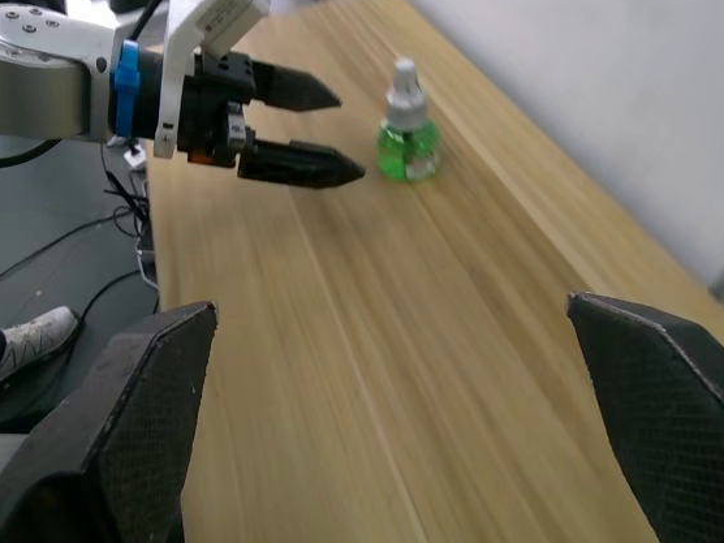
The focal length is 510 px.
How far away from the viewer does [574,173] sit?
33.6 centimetres

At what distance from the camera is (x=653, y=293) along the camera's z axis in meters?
0.27

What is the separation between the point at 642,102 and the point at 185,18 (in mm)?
271

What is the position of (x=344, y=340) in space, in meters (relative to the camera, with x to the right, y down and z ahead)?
(-0.009, 0.036, 0.269)

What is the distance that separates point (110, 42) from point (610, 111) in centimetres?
31.4

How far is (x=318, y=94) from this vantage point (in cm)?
35.6

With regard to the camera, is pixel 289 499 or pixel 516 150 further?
pixel 516 150

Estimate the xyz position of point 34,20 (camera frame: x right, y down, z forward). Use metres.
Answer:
(-0.165, -0.127, 0.246)

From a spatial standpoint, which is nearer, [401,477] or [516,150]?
[401,477]

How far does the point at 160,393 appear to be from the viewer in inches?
2.91

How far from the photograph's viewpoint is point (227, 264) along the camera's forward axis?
316 mm

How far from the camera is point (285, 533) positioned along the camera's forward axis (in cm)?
21.2

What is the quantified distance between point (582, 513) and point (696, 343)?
0.16 meters

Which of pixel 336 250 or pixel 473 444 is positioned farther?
pixel 336 250

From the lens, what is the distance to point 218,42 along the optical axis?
0.26 m

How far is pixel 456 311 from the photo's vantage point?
0.27m

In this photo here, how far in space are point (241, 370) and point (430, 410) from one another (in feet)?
0.33

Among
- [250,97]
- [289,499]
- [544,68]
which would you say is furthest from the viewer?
[544,68]

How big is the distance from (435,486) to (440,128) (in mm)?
263

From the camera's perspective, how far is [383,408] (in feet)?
0.80

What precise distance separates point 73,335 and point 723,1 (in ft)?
3.92

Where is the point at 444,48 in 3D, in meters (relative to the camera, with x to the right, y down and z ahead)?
(0.077, -0.207, 0.466)

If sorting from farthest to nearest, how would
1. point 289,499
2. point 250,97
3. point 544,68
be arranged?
point 544,68 > point 250,97 > point 289,499
